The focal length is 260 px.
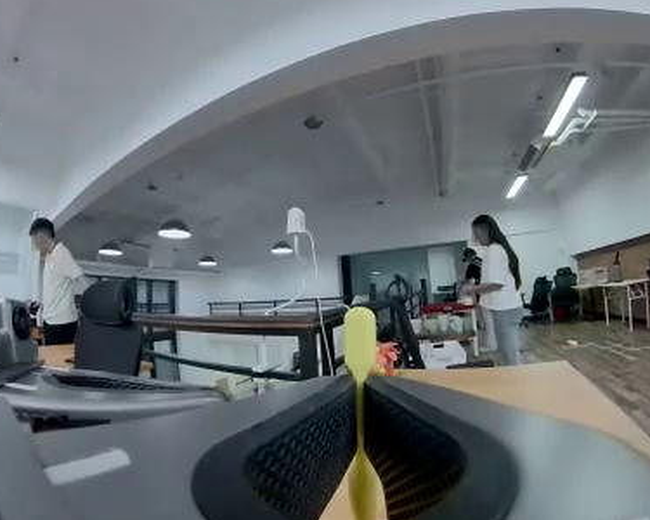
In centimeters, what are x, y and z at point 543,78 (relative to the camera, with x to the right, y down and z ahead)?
(246.2, -209.3, 197.6)

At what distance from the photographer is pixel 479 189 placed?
15.465 feet

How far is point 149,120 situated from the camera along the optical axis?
5.319ft

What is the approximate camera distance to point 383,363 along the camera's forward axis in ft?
2.01

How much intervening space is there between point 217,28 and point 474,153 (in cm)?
410.5

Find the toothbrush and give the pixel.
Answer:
(359, 479)

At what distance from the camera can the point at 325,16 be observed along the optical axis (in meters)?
1.03

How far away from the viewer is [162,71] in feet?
5.53

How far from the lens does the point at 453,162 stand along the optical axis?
3.98 metres

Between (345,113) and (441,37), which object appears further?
(345,113)

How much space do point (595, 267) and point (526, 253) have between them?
133.3 centimetres

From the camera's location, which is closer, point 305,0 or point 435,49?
point 435,49

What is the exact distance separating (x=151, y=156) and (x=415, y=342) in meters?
2.23

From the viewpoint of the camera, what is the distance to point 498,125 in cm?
300.6

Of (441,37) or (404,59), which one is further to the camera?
(404,59)

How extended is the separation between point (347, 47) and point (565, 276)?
5.17 meters

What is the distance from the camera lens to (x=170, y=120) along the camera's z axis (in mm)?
1466

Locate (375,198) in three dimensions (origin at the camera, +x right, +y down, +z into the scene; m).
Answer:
(1.057, -1.313, 5.390)
